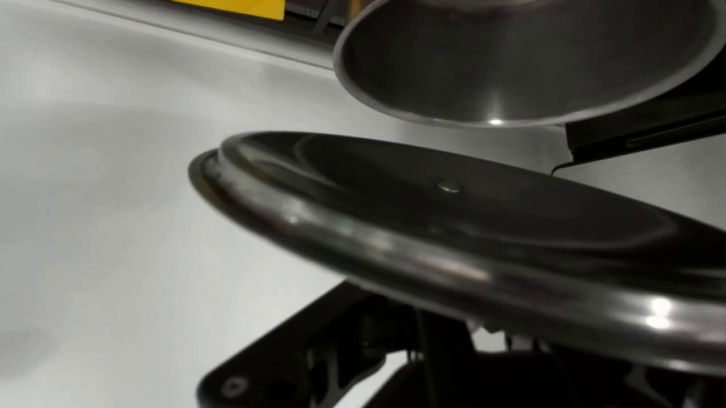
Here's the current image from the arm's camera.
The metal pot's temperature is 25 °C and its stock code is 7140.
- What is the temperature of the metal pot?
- The metal pot's temperature is 25 °C.
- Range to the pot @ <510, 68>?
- about 306 millimetres
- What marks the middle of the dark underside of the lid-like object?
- A small shiny round spot
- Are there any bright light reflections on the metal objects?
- Yes, there are small bright highlights on the shiny metal rims.
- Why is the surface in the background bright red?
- The surface in the background is not red; it is white or pale grey.
